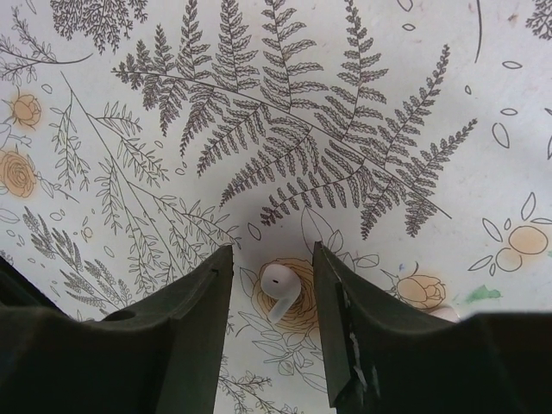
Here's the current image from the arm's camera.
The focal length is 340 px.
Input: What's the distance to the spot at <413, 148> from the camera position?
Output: 13.1 centimeters.
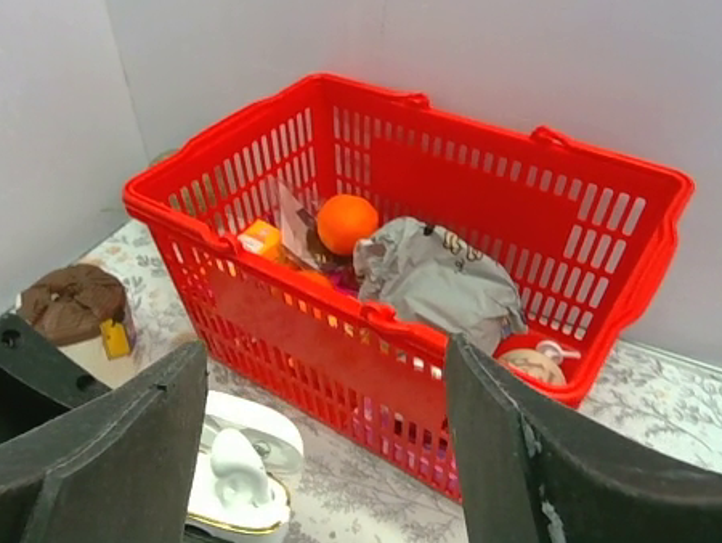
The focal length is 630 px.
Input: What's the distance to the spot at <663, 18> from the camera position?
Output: 56.6 centimeters.
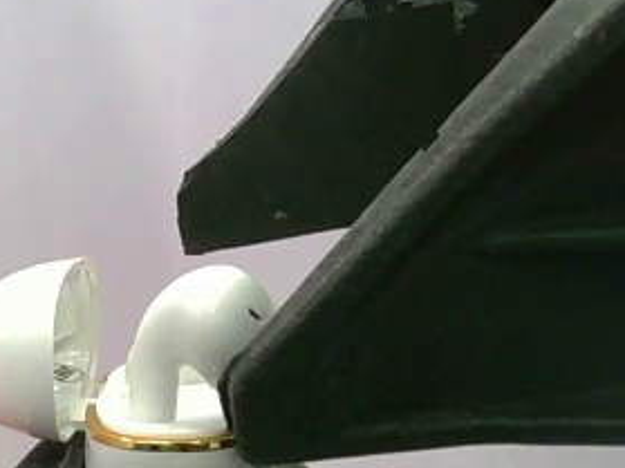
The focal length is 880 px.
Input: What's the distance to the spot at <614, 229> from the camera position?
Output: 9.9 centimeters.
